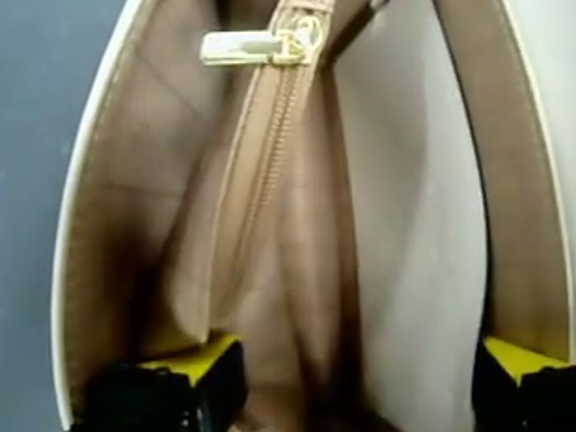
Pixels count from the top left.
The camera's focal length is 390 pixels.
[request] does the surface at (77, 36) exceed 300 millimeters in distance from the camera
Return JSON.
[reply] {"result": false}
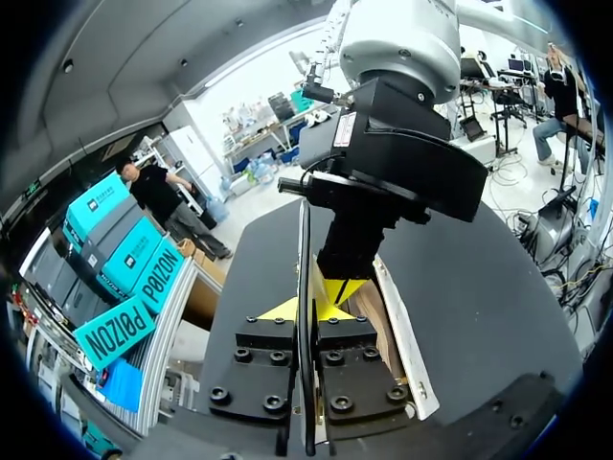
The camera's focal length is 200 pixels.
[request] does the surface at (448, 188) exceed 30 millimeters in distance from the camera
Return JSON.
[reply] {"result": true}
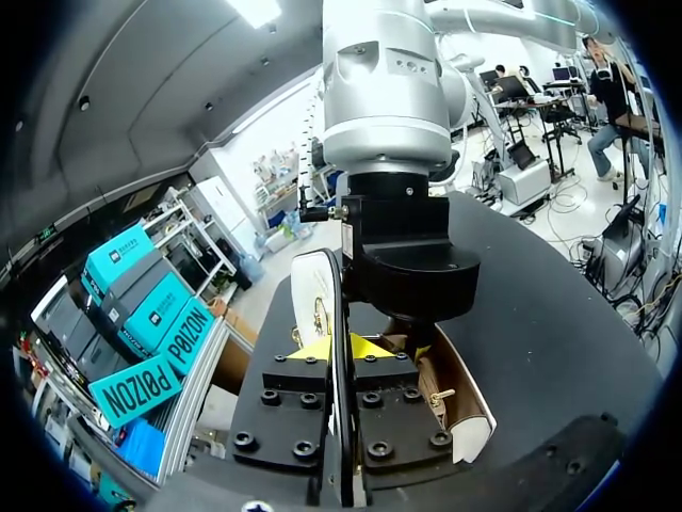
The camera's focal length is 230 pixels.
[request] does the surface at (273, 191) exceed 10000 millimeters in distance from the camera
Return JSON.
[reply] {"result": false}
